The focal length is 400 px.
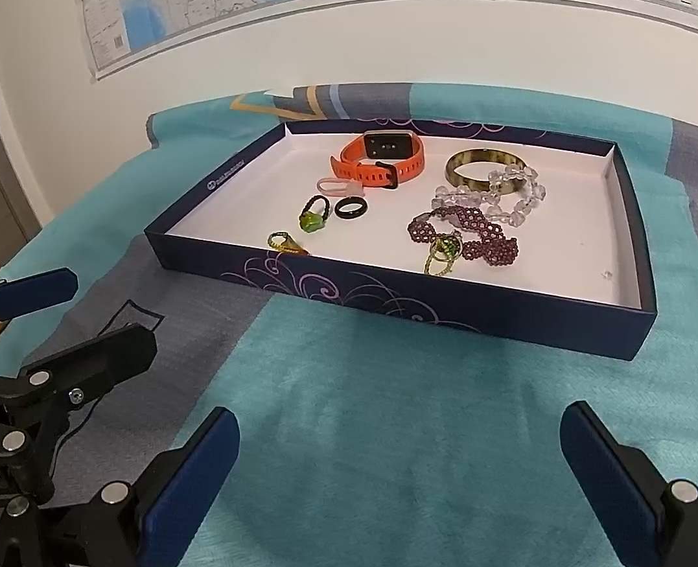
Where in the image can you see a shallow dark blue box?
(396, 299)

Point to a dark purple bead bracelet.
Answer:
[467,234]

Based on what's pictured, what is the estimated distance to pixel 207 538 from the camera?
0.405ft

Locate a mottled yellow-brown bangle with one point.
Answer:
(483, 169)

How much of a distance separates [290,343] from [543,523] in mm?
138

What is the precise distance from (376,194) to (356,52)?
205 millimetres

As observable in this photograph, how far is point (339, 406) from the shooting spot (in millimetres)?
160

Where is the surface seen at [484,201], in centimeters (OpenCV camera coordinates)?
(8.8, -5.5, 24.5)

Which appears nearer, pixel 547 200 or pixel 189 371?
pixel 189 371

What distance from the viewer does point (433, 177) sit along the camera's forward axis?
28.5 centimetres

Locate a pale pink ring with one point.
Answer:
(339, 188)

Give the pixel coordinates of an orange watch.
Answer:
(386,159)

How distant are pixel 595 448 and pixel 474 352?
0.295ft

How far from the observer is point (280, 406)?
0.165 m

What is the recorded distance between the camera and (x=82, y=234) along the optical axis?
0.352 metres

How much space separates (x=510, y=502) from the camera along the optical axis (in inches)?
4.52

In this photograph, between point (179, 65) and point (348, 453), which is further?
point (179, 65)

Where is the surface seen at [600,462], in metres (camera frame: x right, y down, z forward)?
(0.059, 0.043, 0.074)

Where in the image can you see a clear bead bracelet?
[516, 198]

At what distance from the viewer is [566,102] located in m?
0.293

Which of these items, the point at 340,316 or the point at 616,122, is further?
the point at 616,122

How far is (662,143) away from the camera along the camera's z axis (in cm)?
25.6

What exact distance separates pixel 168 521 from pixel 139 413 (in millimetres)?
129
